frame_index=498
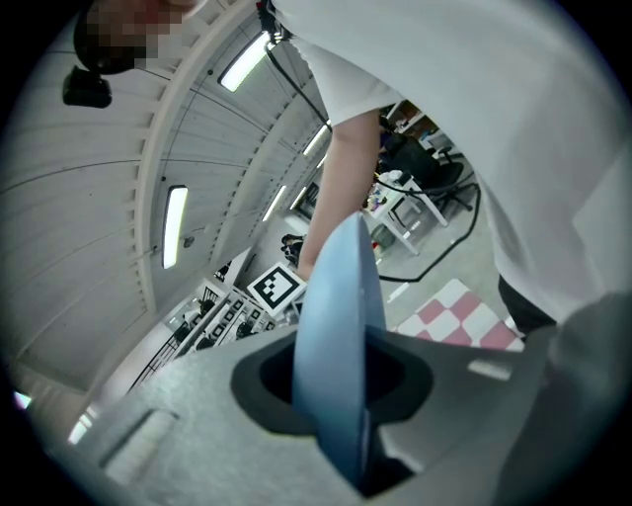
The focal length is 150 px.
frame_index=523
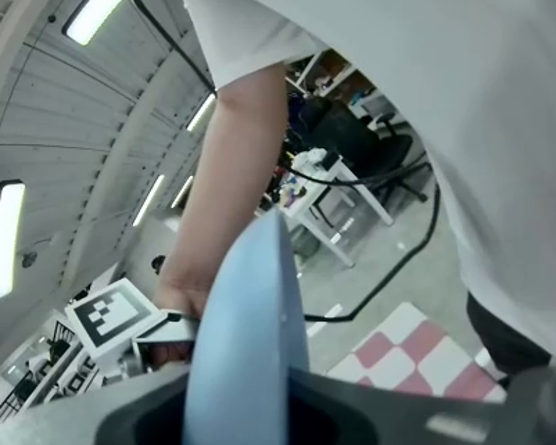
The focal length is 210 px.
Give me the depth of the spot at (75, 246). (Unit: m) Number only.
2.33
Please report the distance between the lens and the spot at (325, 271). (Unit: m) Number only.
2.21
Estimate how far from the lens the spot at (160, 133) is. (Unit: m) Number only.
3.34
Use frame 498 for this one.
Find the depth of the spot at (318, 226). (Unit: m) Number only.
0.24
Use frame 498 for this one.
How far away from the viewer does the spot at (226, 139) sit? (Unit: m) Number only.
1.59
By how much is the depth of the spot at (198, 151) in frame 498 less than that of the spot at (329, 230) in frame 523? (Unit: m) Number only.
1.33
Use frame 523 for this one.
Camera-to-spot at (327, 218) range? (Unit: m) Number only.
2.88
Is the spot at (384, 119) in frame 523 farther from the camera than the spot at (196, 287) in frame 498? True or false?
false
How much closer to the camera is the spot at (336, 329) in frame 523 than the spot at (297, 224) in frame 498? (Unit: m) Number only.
3.37
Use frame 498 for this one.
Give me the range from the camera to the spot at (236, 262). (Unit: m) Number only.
4.57
